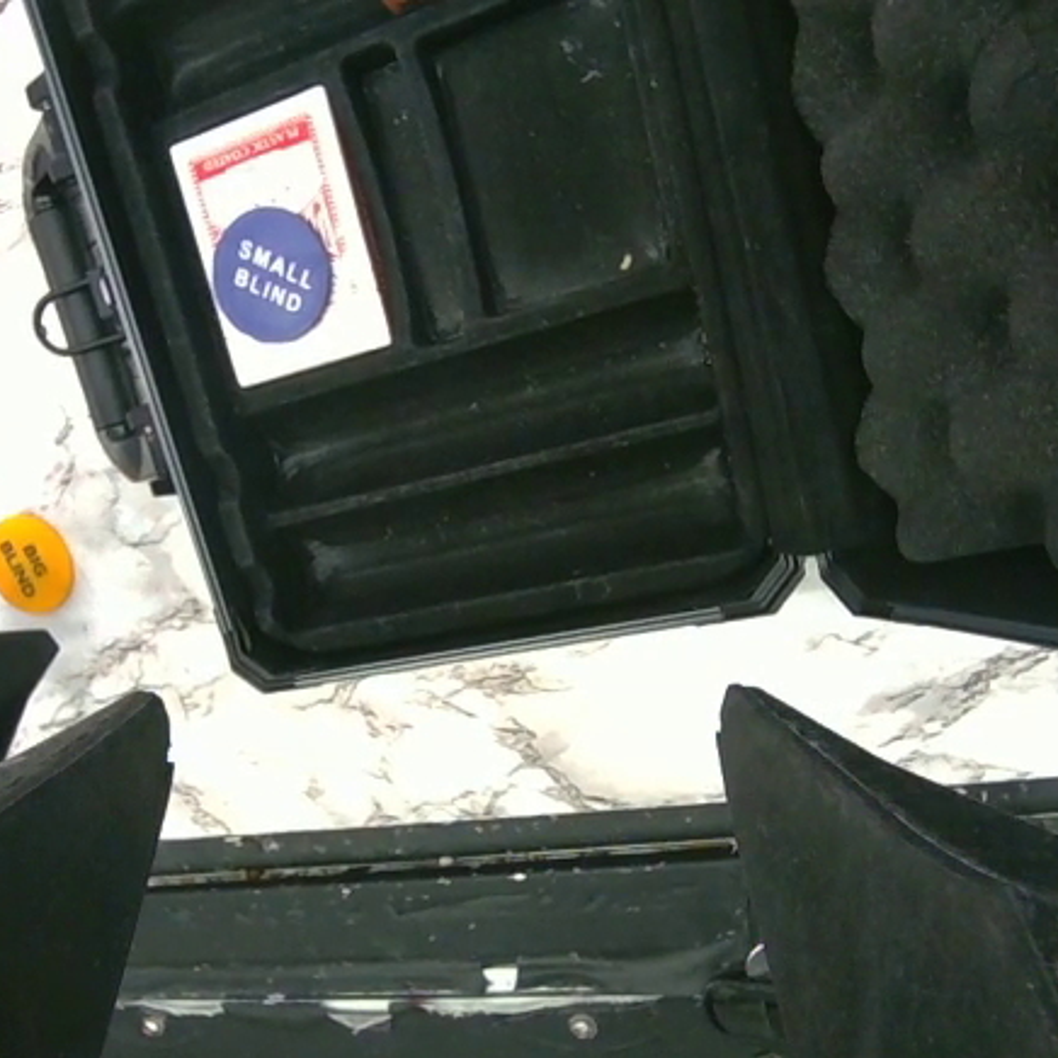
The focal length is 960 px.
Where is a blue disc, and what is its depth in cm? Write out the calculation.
Position in the image: (270, 256)
Edges: (271, 207), (271, 340)
Span in pixels = 340 − 207 = 133 px
Real span ≈ 4.7 cm
Distance from the camera = focal length × real span ÷ span in pixels = 960 × 4.7 ÷ 133 = 33.9 cm
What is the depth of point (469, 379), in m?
0.350
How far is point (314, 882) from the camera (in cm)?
45.9
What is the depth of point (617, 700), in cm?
38.1
